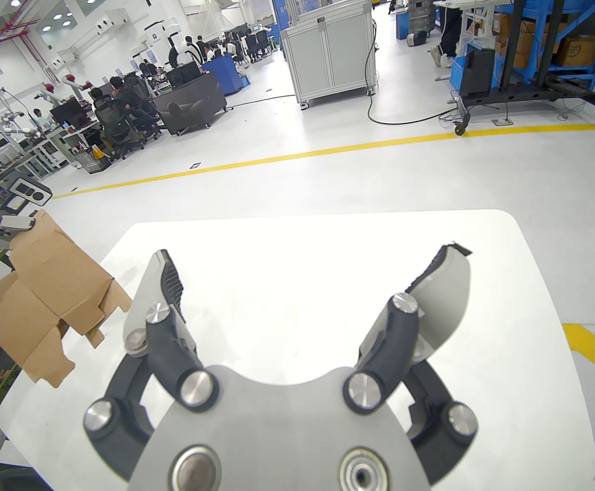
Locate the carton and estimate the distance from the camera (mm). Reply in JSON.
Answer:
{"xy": [51, 288], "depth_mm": 280}

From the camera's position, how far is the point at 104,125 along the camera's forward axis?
3.031m

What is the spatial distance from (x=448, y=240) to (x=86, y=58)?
825.0cm

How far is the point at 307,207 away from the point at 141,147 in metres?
3.528

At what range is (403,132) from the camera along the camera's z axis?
1828 millimetres

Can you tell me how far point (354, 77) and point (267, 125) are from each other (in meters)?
1.115

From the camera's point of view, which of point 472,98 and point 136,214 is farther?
point 136,214

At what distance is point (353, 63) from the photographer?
2254 mm

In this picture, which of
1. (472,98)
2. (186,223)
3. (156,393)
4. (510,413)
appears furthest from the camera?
(472,98)

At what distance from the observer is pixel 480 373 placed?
24.8 centimetres

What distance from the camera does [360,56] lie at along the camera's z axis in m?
2.202

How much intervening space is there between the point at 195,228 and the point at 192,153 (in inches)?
103.48

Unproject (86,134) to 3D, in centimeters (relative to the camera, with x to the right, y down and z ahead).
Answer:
(-304.1, -148.1, 318.0)

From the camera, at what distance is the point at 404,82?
2.565 metres

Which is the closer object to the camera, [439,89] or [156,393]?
[156,393]

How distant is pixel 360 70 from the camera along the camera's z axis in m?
2.295

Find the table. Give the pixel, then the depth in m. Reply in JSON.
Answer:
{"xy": [512, 288], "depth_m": 0.297}

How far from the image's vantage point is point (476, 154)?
1.399m

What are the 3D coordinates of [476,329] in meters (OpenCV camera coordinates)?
(0.255, 0.132, 0.280)
